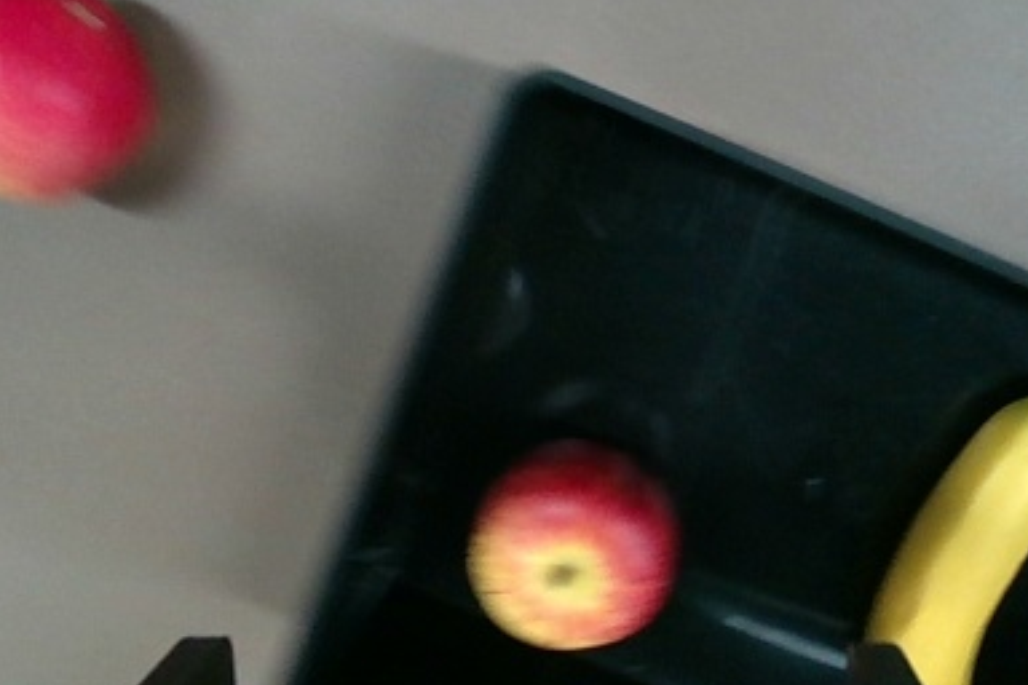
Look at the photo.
- Estimate depth: the apple.
- about 359 mm
- In the real world, how wide is the apple?
- about 75 mm
